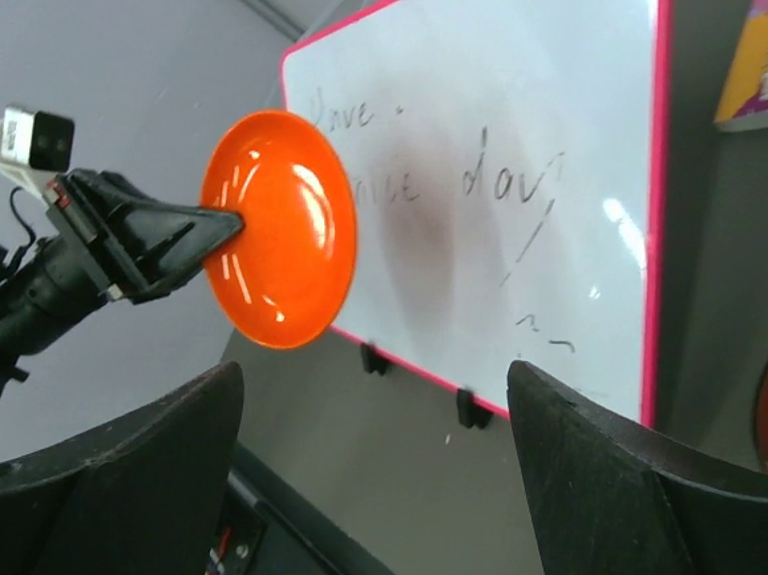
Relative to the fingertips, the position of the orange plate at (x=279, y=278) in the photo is higher.
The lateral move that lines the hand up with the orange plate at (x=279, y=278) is 7 centimetres left.
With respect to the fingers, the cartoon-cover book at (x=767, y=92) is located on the right.
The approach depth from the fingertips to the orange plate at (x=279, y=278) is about 16 centimetres.
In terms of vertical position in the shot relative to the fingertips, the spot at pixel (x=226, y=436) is further down.
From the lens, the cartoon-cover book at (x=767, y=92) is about 34 centimetres away.
